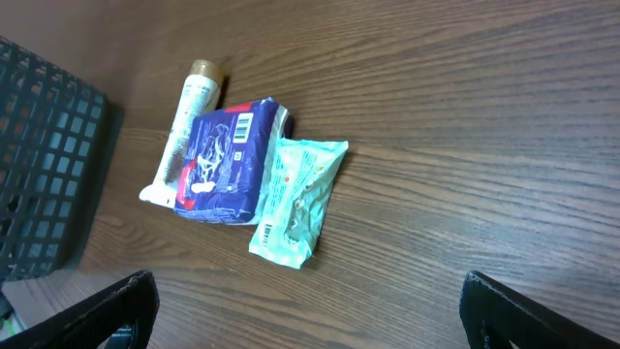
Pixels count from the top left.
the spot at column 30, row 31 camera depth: 98.7 cm.
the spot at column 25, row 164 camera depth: 48.8 cm.
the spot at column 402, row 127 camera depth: 29.0 cm.
